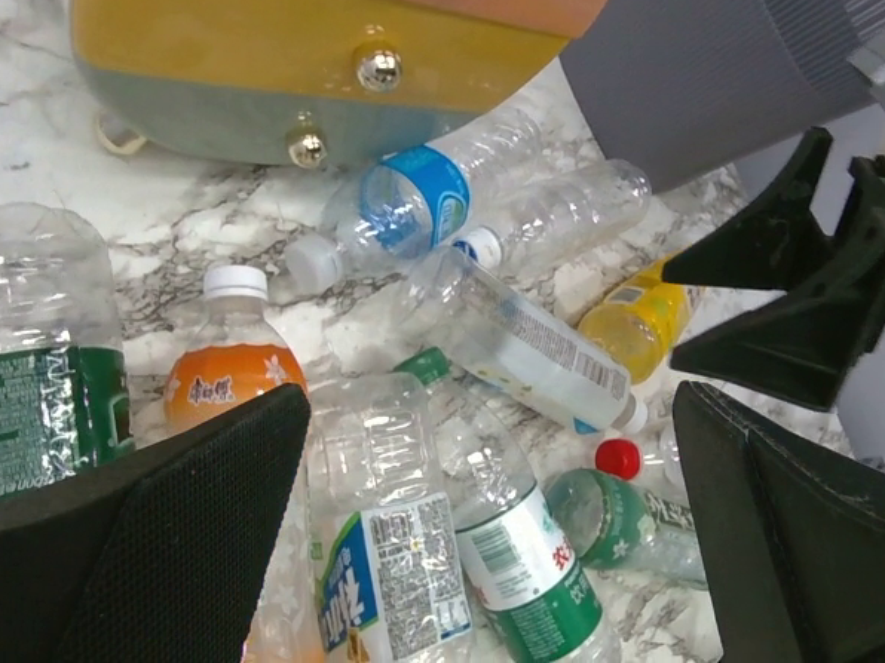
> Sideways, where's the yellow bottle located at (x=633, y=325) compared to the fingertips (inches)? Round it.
Right by 4 inches.
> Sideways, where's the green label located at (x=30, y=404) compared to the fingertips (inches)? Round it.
Left by 7 inches.
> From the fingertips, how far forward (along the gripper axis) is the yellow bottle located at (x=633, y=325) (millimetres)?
Roughly 223 millimetres.
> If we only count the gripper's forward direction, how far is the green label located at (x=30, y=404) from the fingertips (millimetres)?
Roughly 45 millimetres.
